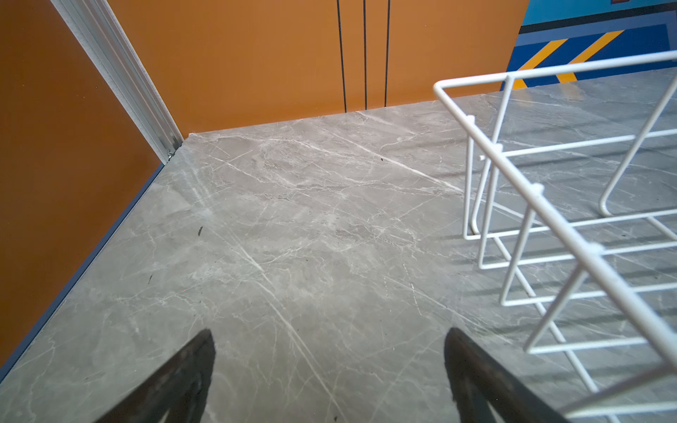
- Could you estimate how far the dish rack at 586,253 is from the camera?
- The distance from the camera to the dish rack at 586,253 is 2.5in.
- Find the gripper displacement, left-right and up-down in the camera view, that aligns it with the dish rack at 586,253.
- The gripper is lined up with the dish rack at 586,253 once it moves 2.7in right and 1.9in up.
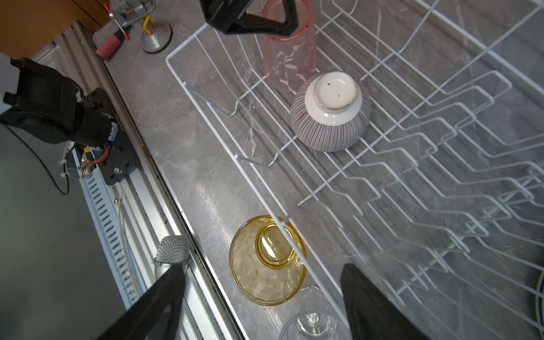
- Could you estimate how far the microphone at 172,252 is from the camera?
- The distance from the camera to the microphone at 172,252 is 10.7in.
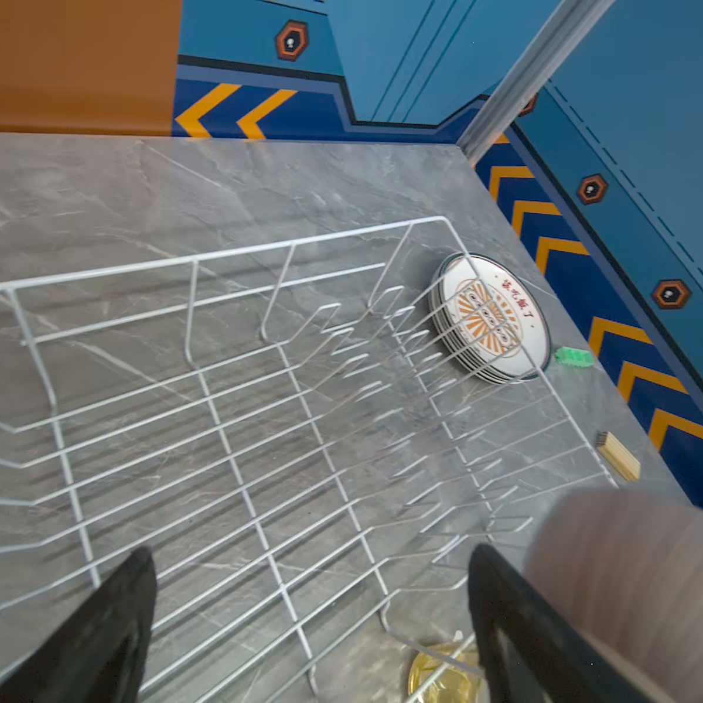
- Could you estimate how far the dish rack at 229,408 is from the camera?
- The distance from the camera to the dish rack at 229,408 is 14.4in.
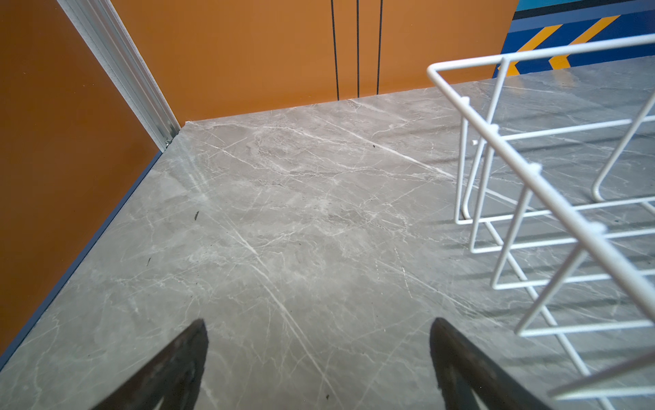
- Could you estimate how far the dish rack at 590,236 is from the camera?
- The distance from the camera to the dish rack at 590,236 is 2.3in.
